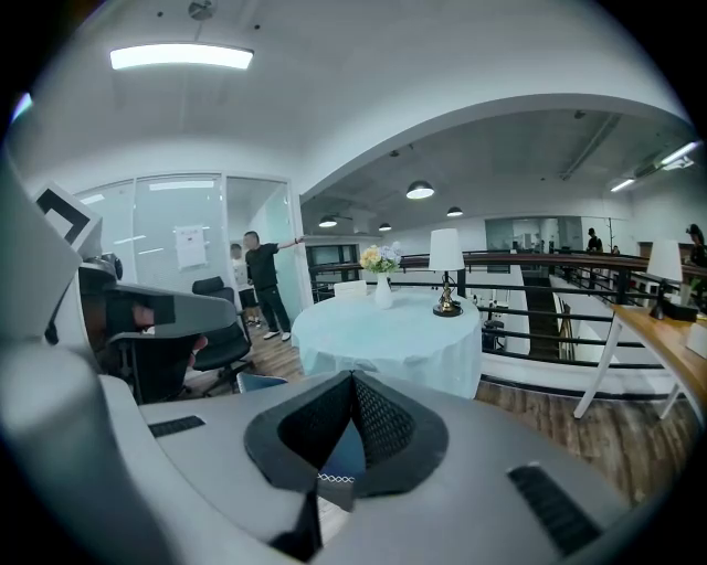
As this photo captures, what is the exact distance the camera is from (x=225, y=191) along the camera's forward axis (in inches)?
61.62

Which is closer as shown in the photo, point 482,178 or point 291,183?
point 291,183

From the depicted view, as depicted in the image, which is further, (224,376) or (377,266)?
(224,376)

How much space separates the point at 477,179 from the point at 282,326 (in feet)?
20.700

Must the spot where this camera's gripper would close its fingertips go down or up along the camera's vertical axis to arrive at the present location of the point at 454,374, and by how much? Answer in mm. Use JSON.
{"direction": "down", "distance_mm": 254}

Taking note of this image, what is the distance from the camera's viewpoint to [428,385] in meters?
0.466

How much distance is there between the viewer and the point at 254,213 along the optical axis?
2.786 m

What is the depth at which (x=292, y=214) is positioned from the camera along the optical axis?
223.5 cm

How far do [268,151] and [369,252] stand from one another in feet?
7.921

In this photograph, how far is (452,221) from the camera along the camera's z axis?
209.29 inches

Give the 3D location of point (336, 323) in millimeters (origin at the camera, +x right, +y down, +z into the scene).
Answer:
(-84, 176, 769)

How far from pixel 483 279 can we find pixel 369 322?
597.7 centimetres

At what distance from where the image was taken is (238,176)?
1653 millimetres

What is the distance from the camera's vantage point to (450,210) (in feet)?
15.370

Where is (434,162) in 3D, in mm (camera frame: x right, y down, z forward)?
(1967, -3034, 3302)

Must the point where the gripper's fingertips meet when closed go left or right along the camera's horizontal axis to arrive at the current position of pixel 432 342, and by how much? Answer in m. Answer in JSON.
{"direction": "right", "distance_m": 0.265}

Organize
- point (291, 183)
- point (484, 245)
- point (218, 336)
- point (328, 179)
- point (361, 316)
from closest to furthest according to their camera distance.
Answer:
point (361, 316)
point (218, 336)
point (328, 179)
point (291, 183)
point (484, 245)

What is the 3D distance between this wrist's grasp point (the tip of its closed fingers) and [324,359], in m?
0.491

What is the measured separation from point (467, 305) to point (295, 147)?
10.092 feet

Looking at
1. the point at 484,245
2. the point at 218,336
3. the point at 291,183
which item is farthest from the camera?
the point at 484,245

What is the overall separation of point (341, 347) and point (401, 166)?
4528mm

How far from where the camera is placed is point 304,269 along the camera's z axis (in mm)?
2424

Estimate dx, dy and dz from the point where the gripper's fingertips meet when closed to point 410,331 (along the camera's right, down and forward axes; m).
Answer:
(0.221, 0.119, 0.500)

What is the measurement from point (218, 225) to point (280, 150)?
1.466 m

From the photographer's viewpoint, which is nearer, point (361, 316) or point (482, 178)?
point (361, 316)

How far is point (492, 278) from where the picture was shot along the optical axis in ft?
15.378

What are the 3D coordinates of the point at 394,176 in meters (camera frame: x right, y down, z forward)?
(1.105, -3.009, 3.988)
